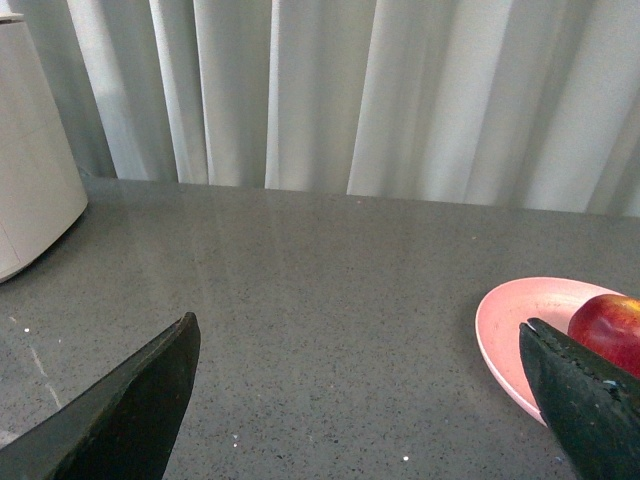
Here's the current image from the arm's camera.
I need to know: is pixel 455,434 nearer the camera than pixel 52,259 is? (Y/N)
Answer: Y
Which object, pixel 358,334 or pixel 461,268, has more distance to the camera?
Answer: Pixel 461,268
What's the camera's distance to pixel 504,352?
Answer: About 404 millimeters
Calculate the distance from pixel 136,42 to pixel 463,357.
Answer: About 687 millimeters
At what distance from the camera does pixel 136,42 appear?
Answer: About 658 millimeters
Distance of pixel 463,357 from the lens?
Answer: About 402 millimeters
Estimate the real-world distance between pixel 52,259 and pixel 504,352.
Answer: About 596 millimeters
